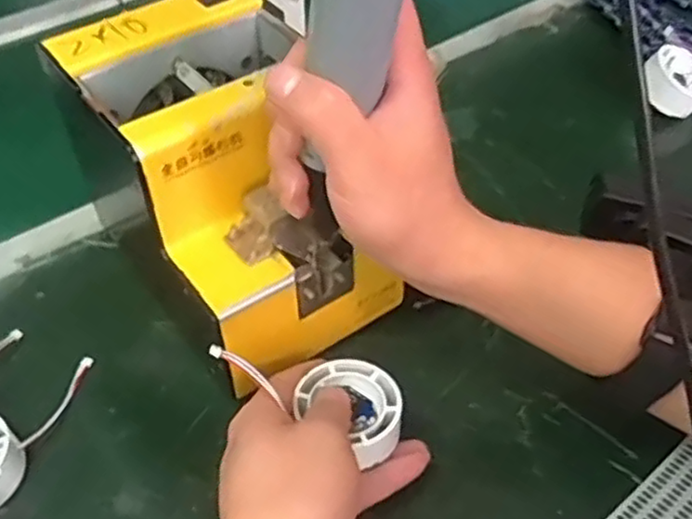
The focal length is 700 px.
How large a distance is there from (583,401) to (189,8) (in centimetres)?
31.5

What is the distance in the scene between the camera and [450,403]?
0.389 m

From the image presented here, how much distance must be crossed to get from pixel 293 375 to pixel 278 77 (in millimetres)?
156

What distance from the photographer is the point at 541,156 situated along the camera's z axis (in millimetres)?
558

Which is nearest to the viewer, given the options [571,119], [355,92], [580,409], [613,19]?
[355,92]

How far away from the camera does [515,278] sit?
31.1cm

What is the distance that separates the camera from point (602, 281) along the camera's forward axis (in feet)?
0.997

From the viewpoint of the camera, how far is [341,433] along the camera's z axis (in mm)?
289

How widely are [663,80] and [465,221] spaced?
345 millimetres

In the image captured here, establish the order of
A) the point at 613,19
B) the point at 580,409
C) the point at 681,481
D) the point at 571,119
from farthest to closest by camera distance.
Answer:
1. the point at 613,19
2. the point at 571,119
3. the point at 580,409
4. the point at 681,481

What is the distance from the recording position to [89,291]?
0.452 metres

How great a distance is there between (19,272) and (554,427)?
35.0 centimetres

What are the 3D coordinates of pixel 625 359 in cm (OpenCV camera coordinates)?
(12.4, 4.5, 31.2)

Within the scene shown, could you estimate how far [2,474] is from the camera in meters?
0.345

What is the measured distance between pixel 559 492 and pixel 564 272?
0.401ft

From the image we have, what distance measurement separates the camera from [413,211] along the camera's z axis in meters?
0.294

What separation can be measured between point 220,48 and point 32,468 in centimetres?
26.1

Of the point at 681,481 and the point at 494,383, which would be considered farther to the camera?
the point at 494,383

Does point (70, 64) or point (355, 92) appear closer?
point (355, 92)

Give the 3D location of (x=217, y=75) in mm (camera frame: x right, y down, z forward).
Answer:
(-78, -111, 433)

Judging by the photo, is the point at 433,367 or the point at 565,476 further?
the point at 433,367

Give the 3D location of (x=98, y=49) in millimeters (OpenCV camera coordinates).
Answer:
(-134, -113, 384)

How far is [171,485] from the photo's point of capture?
350mm
